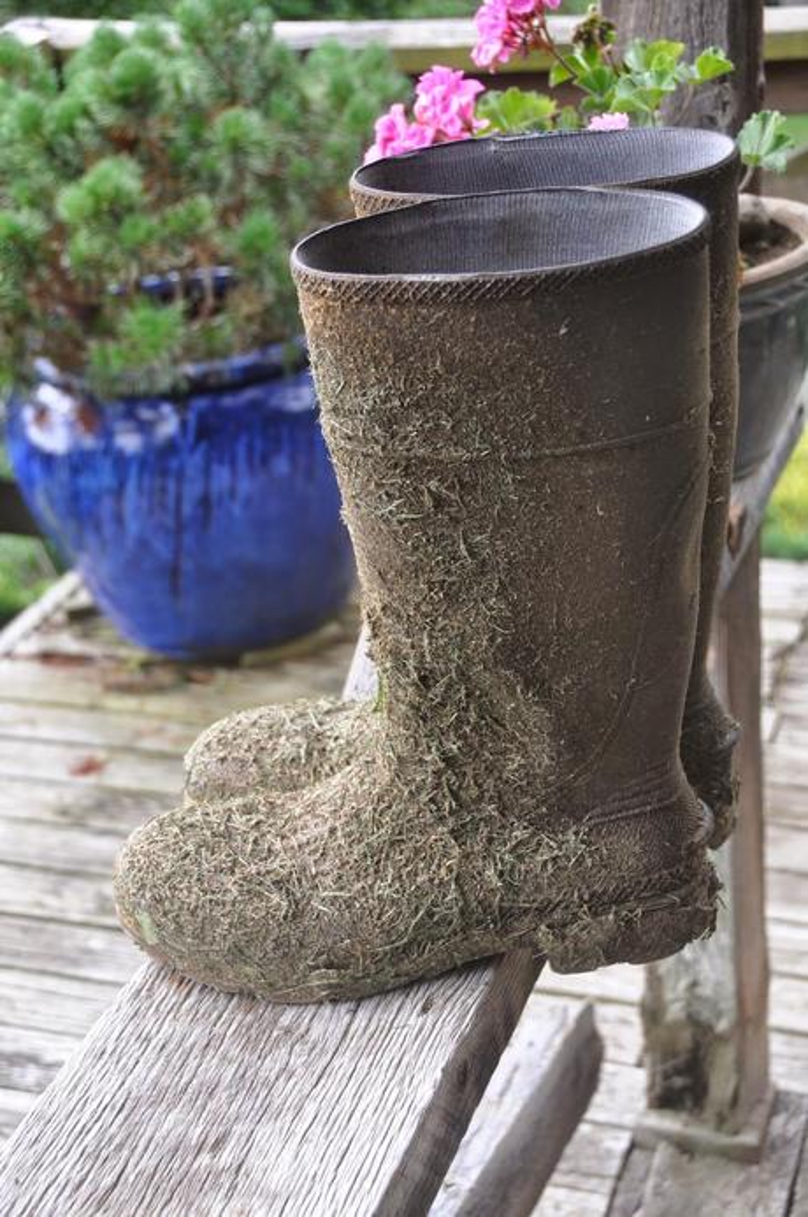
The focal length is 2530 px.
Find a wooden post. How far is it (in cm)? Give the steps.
Location: (733, 959)
Opposite edges: (701, 1144), (754, 543)
Size in the image = √((754 - 701)² + (1144 - 543)²) = 603 px
Real size ≈ 44.0 cm
Distance = focal length · real size / size in the image = 2530 · 44.0 / 603 = 184.6 cm
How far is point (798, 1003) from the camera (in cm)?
207.4
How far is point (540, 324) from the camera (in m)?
1.046
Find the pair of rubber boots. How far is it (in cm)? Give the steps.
Location: (496, 587)
Opposite edges: (383, 987), (615, 137)
Size in the image = √((615 - 383)² + (987 - 137)²) = 881 px
Real size ≈ 39.4 cm
Distance = focal length · real size / size in the image = 2530 · 39.4 / 881 = 113.1 cm
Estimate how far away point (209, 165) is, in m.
2.415
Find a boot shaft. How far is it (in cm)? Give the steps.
Location: (520, 466)
Opposite edges: (489, 197), (584, 798)
Size in the image = √((584 - 489)² + (798 - 197)²) = 608 px
Real size ≈ 26.1 cm
Distance = focal length · real size / size in the image = 2530 · 26.1 / 608 = 108.6 cm
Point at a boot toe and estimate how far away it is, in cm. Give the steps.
Location: (202, 898)
Opposite edges: (151, 820), (266, 991)
Size in the image = √((266 - 151)² + (991 - 820)²) = 206 px
Real size ≈ 9.4 cm
Distance = focal length · real size / size in the image = 2530 · 9.4 / 206 = 115.4 cm
